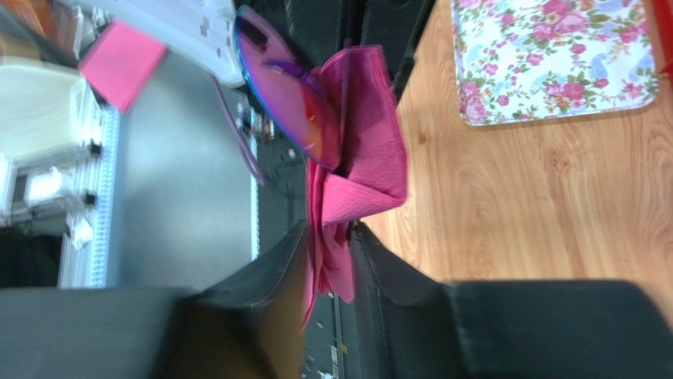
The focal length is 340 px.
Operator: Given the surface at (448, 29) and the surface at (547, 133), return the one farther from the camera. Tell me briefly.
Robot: The surface at (448, 29).
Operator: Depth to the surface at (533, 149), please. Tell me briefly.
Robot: Roughly 0.429 meters.
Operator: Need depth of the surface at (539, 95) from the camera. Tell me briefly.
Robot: 0.437 meters, roughly.
